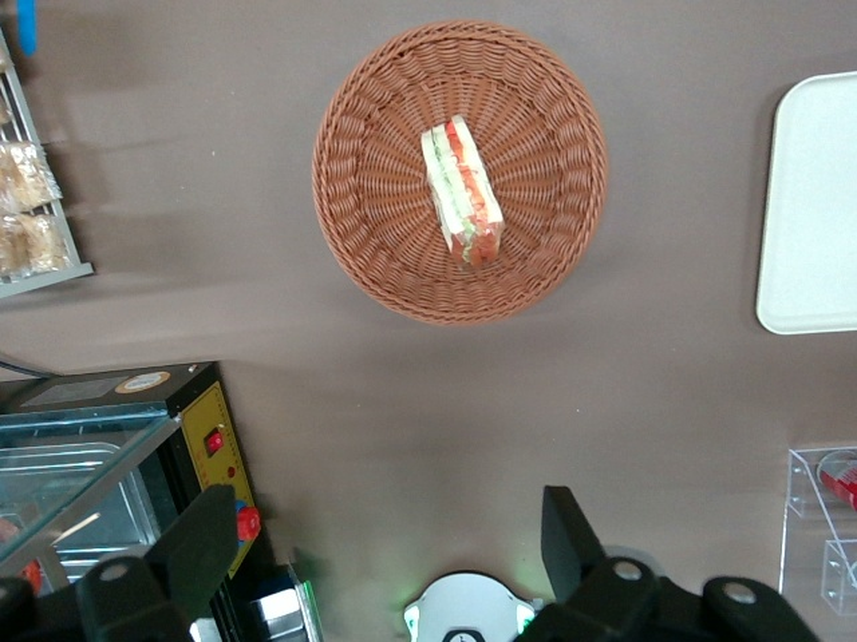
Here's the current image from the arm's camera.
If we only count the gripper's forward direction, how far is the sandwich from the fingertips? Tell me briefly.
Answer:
Roughly 34.7 centimeters ahead of the tips.
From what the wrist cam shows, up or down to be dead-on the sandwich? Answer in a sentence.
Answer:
Shift up.
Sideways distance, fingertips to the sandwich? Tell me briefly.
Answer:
About 4.3 centimeters right, I think.
